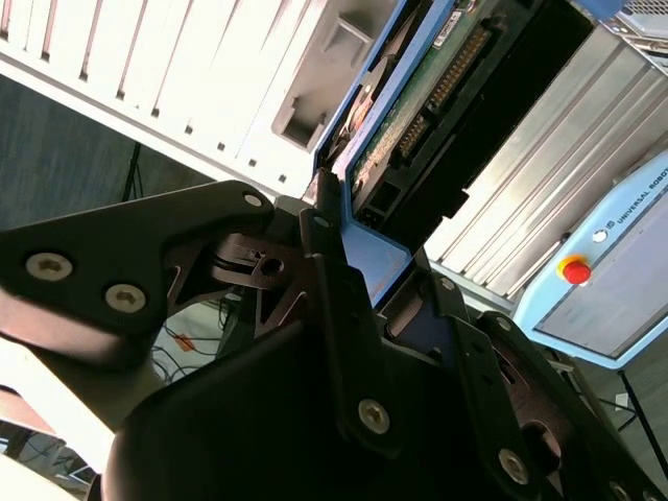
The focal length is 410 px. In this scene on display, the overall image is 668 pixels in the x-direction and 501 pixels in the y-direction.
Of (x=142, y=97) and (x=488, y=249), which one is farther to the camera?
(x=488, y=249)

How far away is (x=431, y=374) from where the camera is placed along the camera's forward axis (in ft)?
0.296

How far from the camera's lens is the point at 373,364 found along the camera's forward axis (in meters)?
0.076

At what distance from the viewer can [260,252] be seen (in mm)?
107

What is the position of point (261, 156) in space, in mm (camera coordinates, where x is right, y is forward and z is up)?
(-84, 486, 109)

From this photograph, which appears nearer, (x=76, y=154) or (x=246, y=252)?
(x=246, y=252)

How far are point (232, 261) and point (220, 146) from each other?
0.414m

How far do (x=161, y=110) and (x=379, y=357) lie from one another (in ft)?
1.524

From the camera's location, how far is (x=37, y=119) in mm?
1287

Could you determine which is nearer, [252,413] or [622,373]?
[252,413]

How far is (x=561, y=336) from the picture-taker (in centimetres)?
58.2

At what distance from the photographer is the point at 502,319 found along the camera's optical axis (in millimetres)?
124

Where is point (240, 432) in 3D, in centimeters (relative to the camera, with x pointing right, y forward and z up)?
(-1.3, 6.0, -2.7)

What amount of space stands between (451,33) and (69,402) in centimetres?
12.7

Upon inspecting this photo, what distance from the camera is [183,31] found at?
16.40 inches

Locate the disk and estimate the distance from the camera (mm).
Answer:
(419, 104), 119 mm

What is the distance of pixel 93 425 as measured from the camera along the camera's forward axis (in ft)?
0.206

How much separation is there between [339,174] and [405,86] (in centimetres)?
4.2
